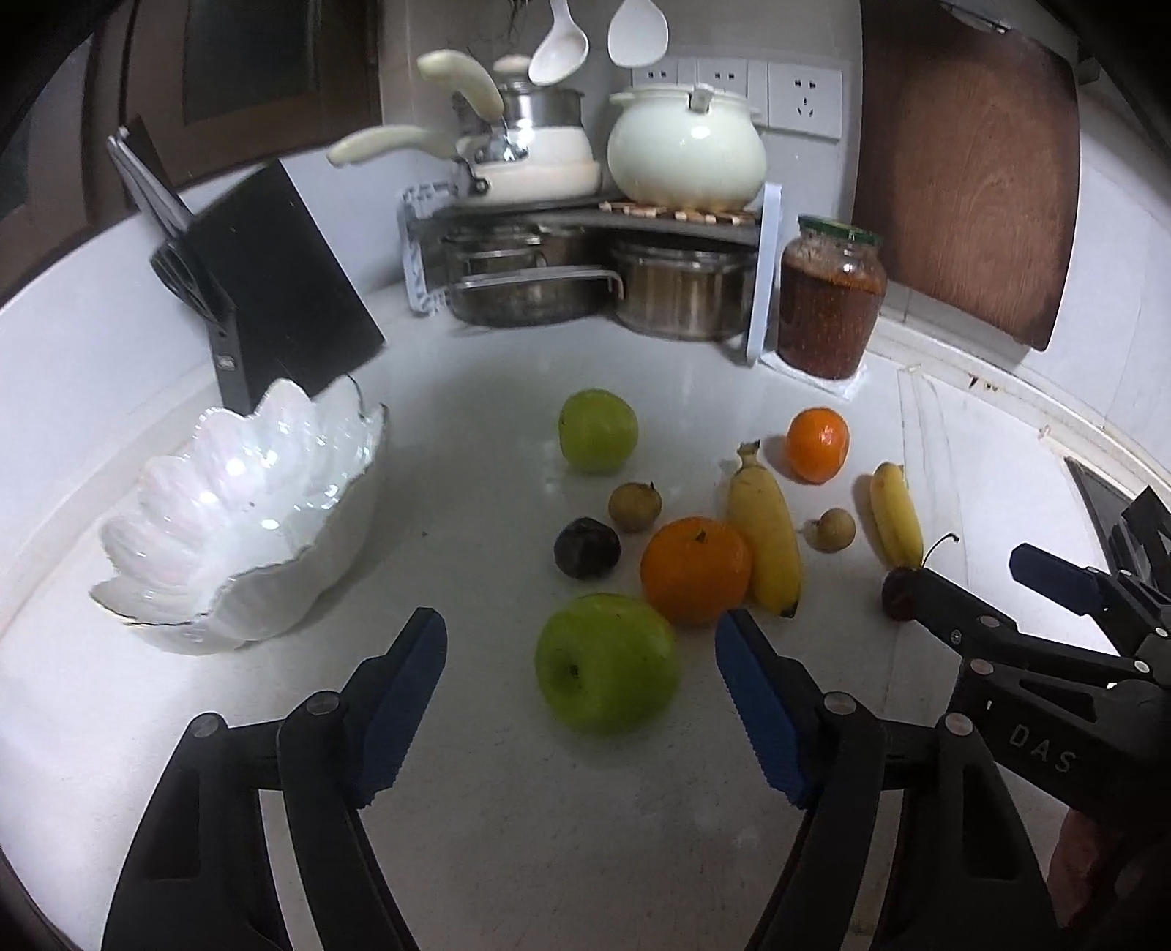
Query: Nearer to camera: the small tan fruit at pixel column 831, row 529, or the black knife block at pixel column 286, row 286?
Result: The small tan fruit, by the look of it.
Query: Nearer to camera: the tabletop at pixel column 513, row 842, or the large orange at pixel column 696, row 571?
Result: The tabletop, by the look of it.
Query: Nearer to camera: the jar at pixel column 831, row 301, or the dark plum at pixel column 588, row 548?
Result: The dark plum, by the look of it.
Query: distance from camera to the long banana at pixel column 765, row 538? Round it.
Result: 20 centimeters.
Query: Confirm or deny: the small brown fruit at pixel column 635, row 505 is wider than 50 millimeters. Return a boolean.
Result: False
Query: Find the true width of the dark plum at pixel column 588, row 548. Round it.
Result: I'd put it at 3 centimeters.
